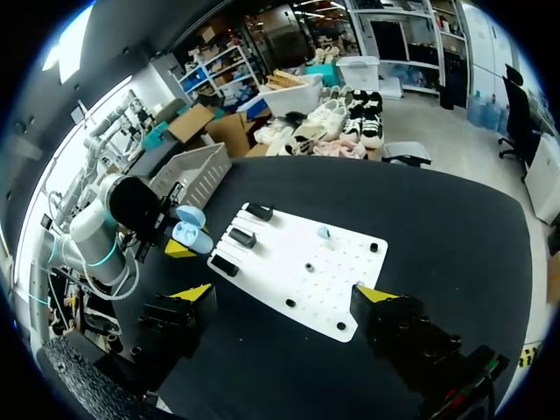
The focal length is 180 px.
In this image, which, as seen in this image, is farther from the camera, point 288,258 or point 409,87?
point 409,87

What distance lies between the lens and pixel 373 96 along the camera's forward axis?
2.787 ft

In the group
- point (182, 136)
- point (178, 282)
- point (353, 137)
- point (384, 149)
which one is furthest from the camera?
point (384, 149)

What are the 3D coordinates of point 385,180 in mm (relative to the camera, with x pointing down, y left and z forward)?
(-76, -198, 316)

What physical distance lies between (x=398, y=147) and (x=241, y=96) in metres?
2.93

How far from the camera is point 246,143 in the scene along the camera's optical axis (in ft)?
4.99

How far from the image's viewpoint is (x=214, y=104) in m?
3.21

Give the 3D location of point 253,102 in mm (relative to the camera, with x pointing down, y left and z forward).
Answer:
(-1465, 384, 1959)

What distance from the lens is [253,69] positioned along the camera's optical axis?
2.52 m

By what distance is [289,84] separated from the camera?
3.391 feet

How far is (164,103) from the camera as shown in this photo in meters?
3.19

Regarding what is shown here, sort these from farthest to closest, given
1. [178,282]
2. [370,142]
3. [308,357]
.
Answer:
[370,142] > [178,282] > [308,357]

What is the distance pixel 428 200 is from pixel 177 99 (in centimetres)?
406.3

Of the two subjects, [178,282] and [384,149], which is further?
[384,149]

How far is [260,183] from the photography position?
44.0 centimetres

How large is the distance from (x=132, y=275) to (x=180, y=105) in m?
3.49

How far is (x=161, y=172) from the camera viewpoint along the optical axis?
1.998 ft

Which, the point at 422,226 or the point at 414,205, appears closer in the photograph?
the point at 422,226

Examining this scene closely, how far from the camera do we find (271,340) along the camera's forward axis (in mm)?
233

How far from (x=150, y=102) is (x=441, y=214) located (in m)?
5.15

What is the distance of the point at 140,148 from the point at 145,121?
187.5cm

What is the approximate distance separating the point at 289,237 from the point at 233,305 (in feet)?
0.51

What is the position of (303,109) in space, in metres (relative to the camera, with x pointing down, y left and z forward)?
(-0.726, -0.127, 1.062)
